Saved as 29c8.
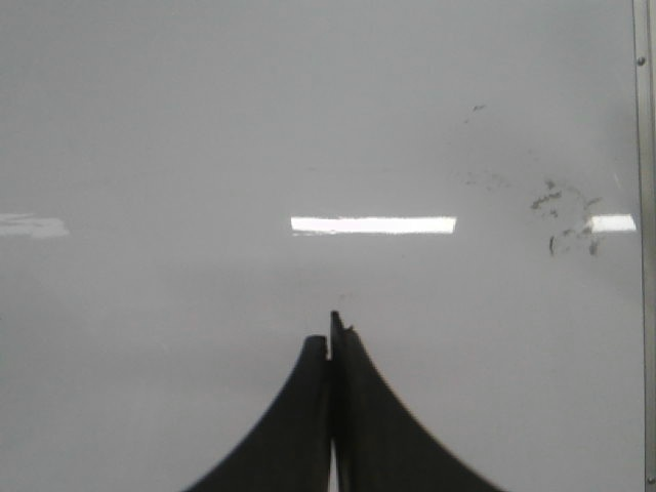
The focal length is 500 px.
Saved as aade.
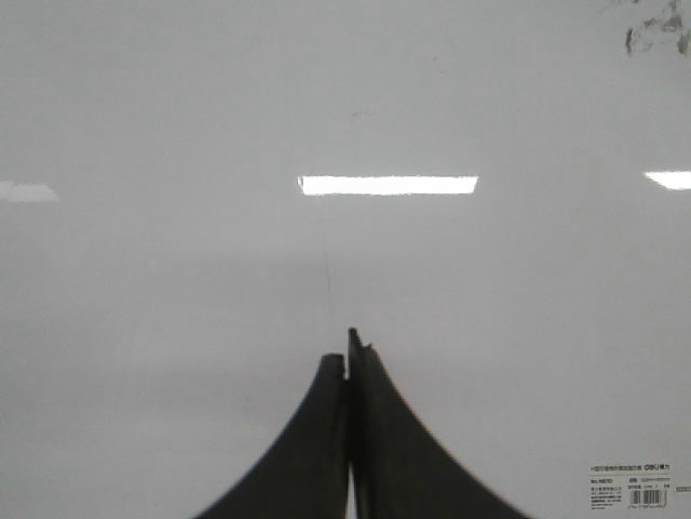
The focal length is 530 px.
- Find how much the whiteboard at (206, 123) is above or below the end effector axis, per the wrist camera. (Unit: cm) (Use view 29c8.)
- 1.4 centimeters up in the wrist view.
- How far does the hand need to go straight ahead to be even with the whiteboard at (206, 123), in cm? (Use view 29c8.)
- 29.4 centimeters along the approach axis.
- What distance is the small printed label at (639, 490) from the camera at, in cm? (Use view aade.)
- Close to 34.9 centimeters.
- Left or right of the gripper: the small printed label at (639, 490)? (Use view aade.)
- For the small printed label at (639, 490), it's right.
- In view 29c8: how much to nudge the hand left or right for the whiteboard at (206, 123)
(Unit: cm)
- Best guess: 9.6 centimeters left.
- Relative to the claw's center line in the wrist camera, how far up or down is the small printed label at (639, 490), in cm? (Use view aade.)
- Around 19.9 centimeters down, I think.
